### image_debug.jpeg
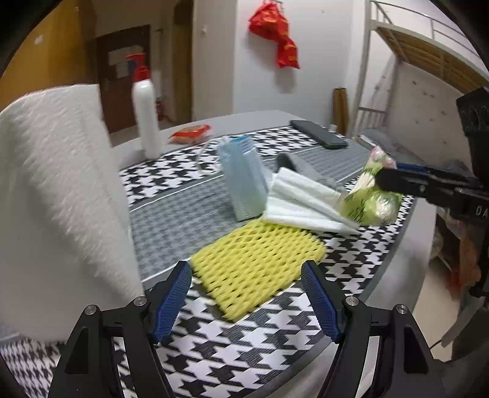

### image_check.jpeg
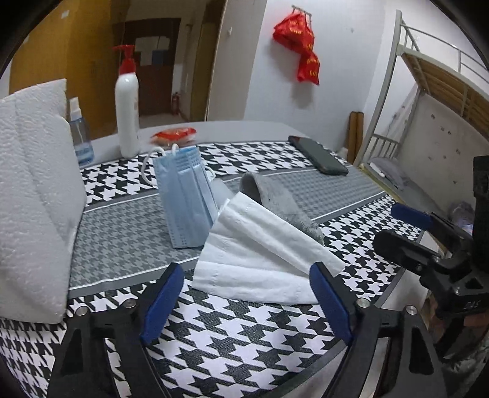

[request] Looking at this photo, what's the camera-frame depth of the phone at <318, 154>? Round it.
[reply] I'd estimate 37 cm.
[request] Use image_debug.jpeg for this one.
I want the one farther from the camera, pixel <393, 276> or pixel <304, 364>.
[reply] The more distant is pixel <393, 276>.
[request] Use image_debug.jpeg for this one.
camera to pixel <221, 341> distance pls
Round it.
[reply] Roughly 12 cm.
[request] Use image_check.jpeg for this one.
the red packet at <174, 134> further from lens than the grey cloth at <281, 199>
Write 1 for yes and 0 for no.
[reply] 1
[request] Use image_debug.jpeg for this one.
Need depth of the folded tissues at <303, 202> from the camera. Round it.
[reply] 19 cm.
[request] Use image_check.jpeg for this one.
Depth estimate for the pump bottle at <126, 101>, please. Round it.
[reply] The pump bottle at <126, 101> sits about 21 cm away.
